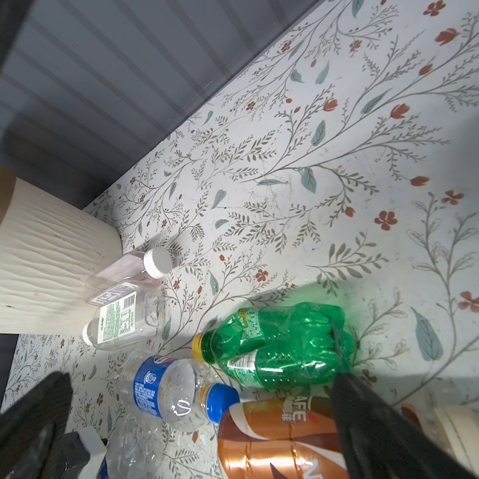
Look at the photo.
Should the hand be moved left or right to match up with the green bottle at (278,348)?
Right.
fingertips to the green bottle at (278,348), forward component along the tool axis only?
About 9.5 cm.
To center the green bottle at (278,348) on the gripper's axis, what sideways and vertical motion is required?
Right by 5.9 cm, down by 8.7 cm.
